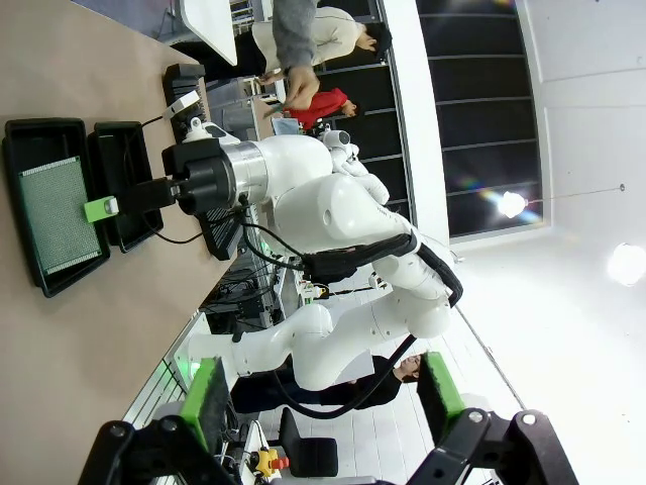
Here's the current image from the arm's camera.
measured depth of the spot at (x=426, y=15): 4.80 m
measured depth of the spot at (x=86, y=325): 0.39 m
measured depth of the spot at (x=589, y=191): 4.32 m
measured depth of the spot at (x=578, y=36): 3.58 m
